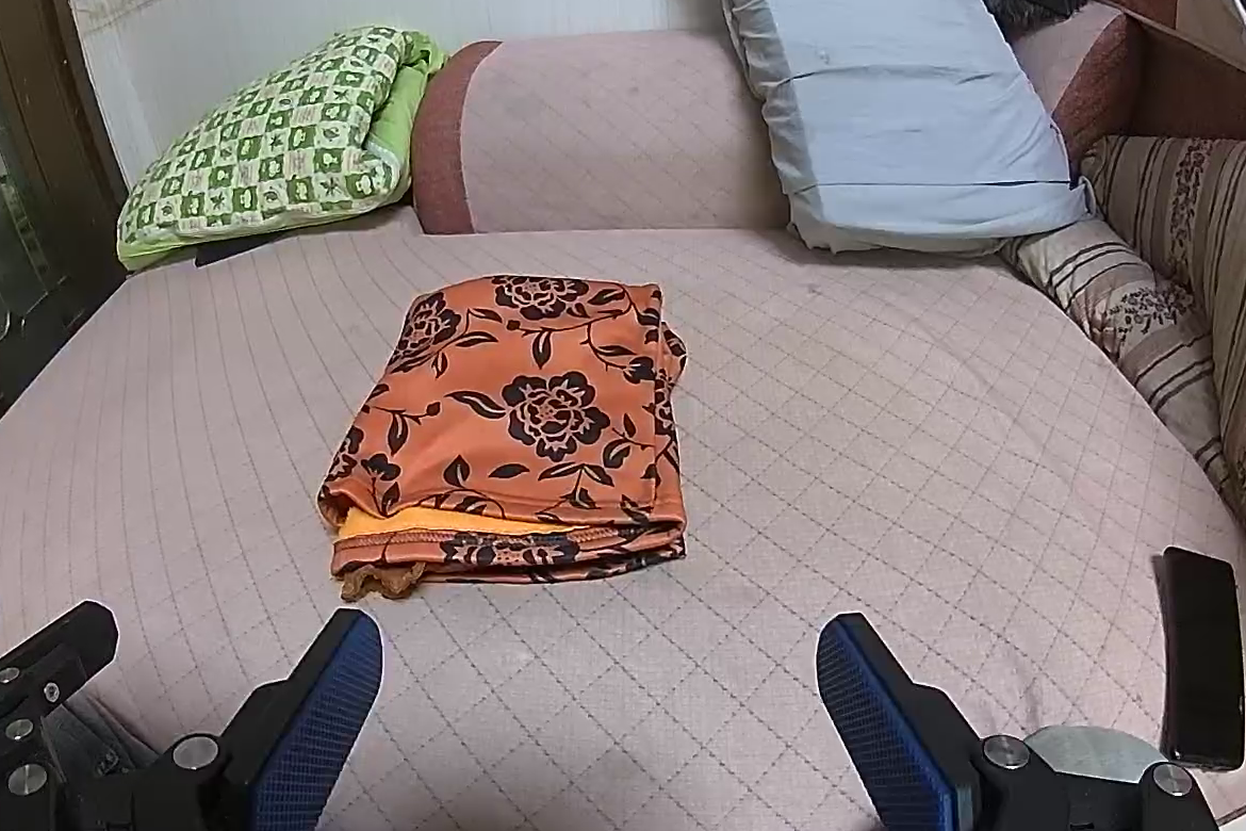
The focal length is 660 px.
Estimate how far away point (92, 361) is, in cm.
69.7
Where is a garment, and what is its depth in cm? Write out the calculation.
Position in the image: (512, 443)
Edges: (342, 445), (672, 415)
Size in pixels = √((672 − 342)² + (445 − 415)²) = 331 px
Physical size ≈ 22.7 cm
Distance = focal length × physical size ÷ size in pixels = 660 × 22.7 ÷ 331 = 45.3 cm
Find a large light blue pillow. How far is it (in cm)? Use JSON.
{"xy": [908, 126], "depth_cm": 58.8}
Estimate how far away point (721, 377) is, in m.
0.55
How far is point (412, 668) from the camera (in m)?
0.36
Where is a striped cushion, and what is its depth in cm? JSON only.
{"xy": [1145, 319], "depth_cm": 47.4}
